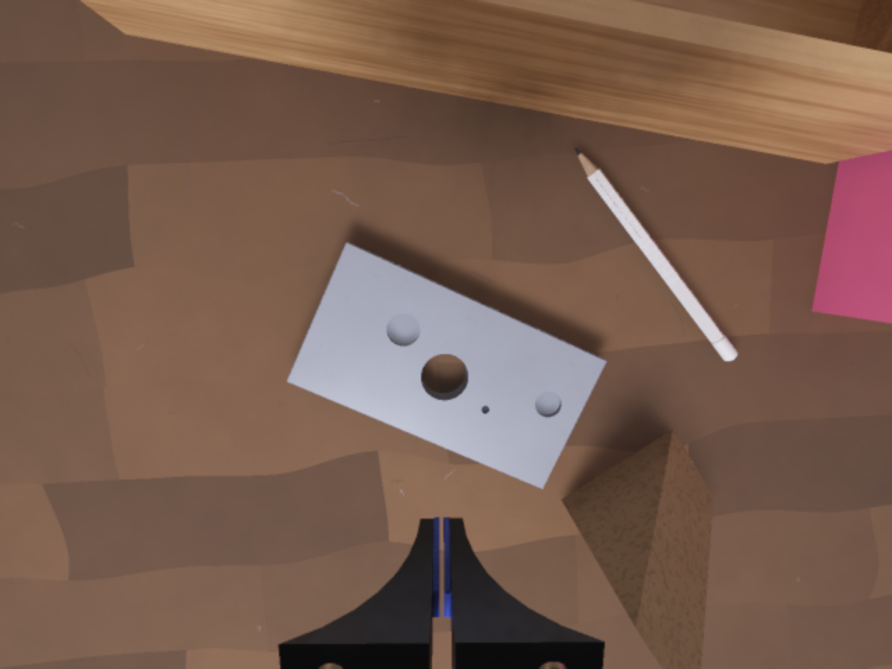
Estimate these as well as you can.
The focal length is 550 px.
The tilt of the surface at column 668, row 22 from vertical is 90 degrees.
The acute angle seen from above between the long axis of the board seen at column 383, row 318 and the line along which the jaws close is 25 degrees.
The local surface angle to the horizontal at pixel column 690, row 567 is 55 degrees.
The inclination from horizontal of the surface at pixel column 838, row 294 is 90 degrees.
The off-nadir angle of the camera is 9 degrees.
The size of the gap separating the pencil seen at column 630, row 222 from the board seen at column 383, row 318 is 0.05 m.
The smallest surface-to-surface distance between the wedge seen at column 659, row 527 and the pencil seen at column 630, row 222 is 0.05 m.
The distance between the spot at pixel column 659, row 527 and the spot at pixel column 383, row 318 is 0.16 m.
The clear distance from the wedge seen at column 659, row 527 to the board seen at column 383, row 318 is 0.02 m.
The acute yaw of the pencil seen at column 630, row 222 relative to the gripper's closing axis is 50 degrees.
